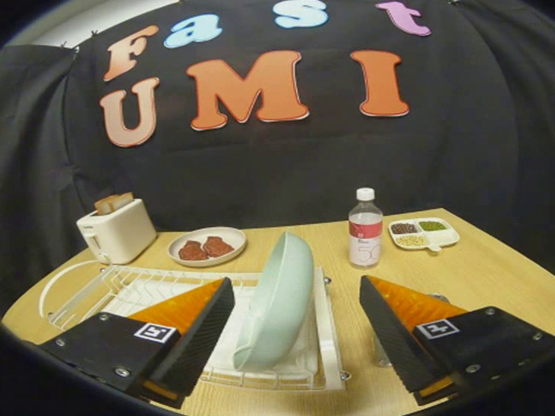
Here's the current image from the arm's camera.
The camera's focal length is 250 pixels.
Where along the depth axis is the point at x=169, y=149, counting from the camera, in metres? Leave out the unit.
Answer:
0.650
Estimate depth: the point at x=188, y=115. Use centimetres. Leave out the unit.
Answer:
61.1
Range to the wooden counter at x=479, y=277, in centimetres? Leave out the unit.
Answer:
29.6
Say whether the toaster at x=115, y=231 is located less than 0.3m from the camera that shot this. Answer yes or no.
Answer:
No
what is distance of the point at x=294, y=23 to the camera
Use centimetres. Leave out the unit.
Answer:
49.0
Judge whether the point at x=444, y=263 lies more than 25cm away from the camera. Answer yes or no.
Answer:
Yes
